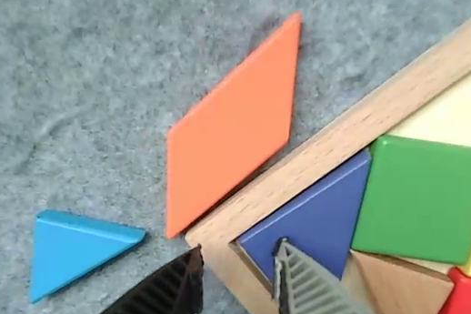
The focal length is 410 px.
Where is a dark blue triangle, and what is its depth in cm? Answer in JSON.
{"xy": [312, 221], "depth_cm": 12.6}
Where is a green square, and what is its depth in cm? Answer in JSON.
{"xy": [425, 198], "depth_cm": 12.0}
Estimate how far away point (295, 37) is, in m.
0.110
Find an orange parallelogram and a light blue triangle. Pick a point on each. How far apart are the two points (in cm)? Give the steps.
Orange parallelogram: pixel (230, 127), depth ≈ 11.8 cm
Light blue triangle: pixel (75, 248), depth ≈ 13.3 cm
Difference in the image plane ≈ 6.2 cm
Depth difference = 13.3 − 11.8 = 1.5 cm
Distance = √(difference in the image plane² + depth difference²) = √(6.2² + 1.5²) = 6.4 cm
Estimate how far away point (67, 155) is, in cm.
13.3
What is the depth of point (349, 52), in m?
0.119
